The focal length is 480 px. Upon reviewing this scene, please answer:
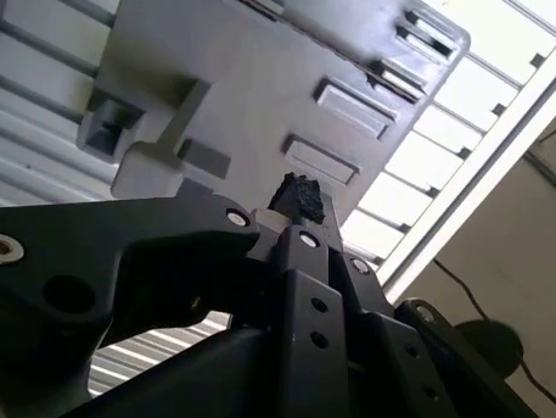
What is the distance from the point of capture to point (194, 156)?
345 mm

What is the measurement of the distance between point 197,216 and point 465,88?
30.0 cm

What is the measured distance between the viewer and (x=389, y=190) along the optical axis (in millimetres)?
389

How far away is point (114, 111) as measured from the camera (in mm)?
345

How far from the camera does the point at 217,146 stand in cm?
36.6

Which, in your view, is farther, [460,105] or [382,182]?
[382,182]

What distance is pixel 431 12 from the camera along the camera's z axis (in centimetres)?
31.1

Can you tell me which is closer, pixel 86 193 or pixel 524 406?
pixel 524 406

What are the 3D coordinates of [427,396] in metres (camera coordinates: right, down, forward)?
(0.026, 0.032, 0.081)

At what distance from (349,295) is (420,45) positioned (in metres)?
0.241

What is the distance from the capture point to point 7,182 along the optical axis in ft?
1.299

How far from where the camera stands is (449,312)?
1.507m

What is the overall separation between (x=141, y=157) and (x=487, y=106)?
0.257 metres

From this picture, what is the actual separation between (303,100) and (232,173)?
8.0cm

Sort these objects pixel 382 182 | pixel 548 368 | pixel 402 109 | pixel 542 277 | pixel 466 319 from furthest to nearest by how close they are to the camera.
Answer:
pixel 548 368 > pixel 466 319 > pixel 542 277 > pixel 382 182 > pixel 402 109

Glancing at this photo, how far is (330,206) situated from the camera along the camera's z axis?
15.7 centimetres

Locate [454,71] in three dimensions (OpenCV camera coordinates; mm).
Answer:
(124, -97, 339)

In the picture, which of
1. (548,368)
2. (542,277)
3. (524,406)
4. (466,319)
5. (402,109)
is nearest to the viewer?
(524,406)

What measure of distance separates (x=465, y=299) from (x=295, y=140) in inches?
51.48

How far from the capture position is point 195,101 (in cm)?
30.5

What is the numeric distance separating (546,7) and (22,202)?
422mm

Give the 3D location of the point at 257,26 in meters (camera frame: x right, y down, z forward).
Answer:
(-0.014, -0.121, 0.322)

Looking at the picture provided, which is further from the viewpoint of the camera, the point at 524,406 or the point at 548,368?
the point at 548,368
